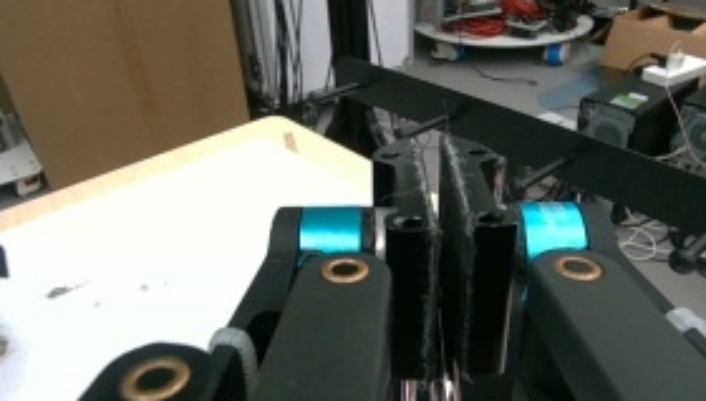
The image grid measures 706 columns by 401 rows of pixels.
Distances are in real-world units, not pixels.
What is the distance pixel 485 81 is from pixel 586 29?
68.9 centimetres

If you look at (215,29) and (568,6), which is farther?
(568,6)

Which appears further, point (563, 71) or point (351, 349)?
point (563, 71)

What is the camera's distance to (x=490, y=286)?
87mm

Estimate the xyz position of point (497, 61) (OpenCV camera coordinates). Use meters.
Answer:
(0.752, -0.716, 2.812)

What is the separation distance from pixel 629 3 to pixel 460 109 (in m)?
3.261

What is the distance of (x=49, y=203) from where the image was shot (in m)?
0.605

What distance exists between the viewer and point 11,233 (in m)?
0.556

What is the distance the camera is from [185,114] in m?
1.967

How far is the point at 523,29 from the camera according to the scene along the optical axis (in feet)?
8.824

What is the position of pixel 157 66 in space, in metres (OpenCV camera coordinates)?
(-0.641, -0.439, 1.852)

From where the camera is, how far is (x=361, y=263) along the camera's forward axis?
0.258 ft

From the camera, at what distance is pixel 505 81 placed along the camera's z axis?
254.7 cm

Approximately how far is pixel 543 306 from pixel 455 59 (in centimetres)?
293.9

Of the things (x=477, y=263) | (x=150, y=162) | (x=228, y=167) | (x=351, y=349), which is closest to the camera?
(x=351, y=349)

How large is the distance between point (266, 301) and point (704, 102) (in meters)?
1.688

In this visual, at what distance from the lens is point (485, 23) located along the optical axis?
281.9cm

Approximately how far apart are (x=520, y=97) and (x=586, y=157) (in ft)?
7.484

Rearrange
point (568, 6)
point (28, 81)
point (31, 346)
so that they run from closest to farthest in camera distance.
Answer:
1. point (31, 346)
2. point (28, 81)
3. point (568, 6)

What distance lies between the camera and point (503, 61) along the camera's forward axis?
2.808m

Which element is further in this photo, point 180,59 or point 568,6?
point 568,6

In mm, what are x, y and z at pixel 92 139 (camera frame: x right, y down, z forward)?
(-848, -196, 1836)

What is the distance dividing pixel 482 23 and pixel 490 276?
296.2 cm
